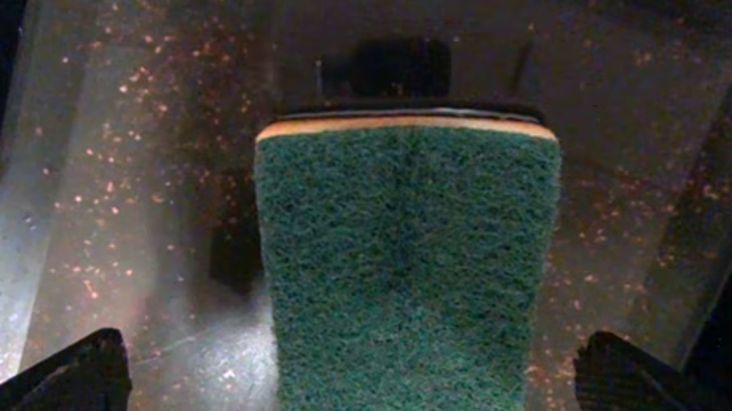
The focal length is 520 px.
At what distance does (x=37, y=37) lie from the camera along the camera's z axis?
0.369 feet

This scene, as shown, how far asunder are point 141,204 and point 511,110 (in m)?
0.088

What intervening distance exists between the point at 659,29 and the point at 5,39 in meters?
0.142

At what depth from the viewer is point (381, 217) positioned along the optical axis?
91 mm

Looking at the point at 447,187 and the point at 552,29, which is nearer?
the point at 447,187

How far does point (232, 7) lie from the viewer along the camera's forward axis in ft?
0.364

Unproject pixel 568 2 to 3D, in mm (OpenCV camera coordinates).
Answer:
(44, -44, 110)

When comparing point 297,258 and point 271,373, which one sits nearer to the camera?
point 297,258

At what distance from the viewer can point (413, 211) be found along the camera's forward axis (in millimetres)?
91

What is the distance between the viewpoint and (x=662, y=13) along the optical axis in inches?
4.32

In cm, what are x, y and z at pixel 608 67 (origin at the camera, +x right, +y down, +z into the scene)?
(5.3, -3.0, 11.3)

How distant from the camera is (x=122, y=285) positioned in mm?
126

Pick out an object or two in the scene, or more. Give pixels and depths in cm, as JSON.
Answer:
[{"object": "green sponge", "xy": [407, 285], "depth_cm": 9.5}]

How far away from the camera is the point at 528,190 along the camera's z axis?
8.9cm

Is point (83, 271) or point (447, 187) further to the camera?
point (83, 271)

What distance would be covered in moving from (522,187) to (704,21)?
0.062 metres

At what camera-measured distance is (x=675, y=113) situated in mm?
114

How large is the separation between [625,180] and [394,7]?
0.065m
